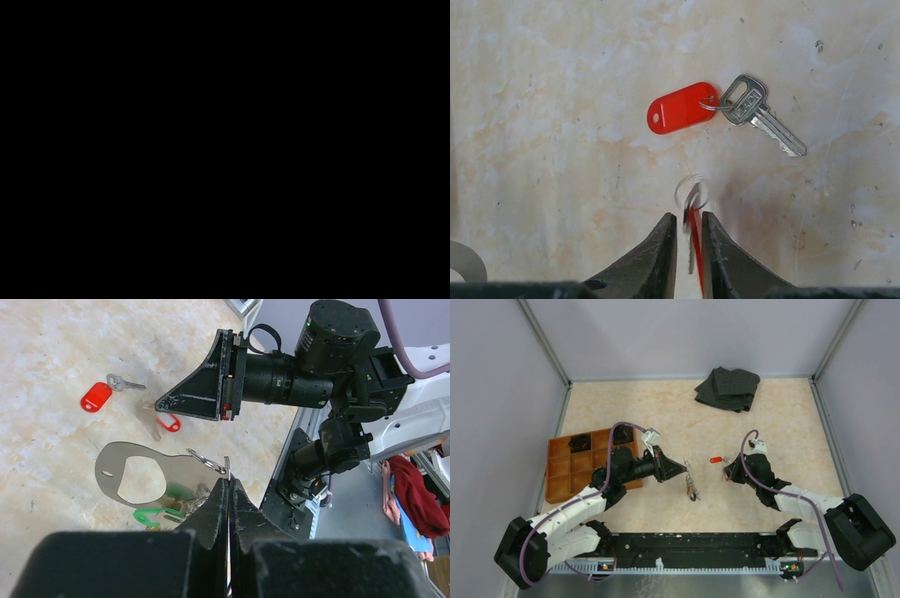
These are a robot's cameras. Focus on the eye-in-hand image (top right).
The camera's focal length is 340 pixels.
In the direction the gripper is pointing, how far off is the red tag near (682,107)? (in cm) 7.1
